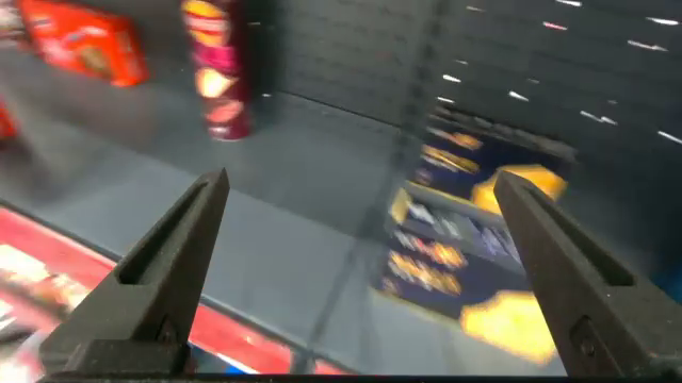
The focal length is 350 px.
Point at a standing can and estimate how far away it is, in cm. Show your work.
Pixel: (218, 69)
Edges: (196, 71), (246, 66)
Apparent span = √((246 - 196)² + (71 - 66)²) = 50 px
Real span ≈ 6.1 cm
Distance from the camera = focal length · real span / apparent span = 350 · 6.1 / 50 = 42.7 cm
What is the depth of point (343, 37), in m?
0.42
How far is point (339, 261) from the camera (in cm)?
36.8
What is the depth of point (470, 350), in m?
0.32
